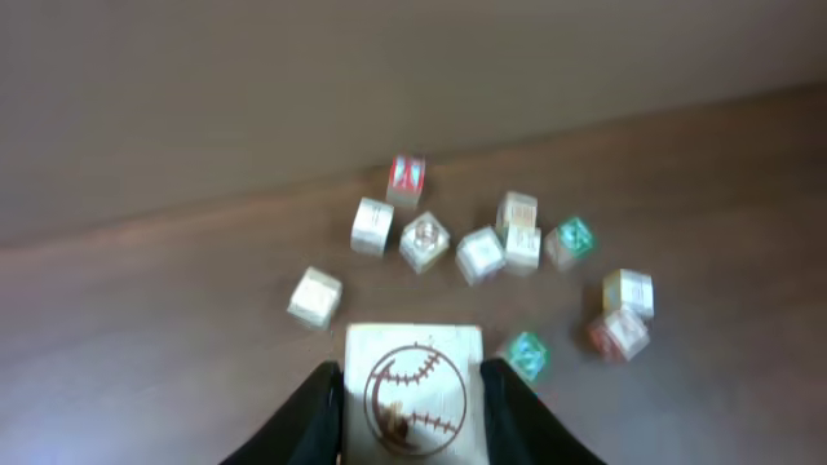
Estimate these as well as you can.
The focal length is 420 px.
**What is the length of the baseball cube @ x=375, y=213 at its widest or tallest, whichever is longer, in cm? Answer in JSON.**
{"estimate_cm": 4.6}

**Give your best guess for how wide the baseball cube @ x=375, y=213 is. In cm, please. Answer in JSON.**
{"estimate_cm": 3.0}

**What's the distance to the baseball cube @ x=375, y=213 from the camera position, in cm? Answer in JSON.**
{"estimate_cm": 36.4}

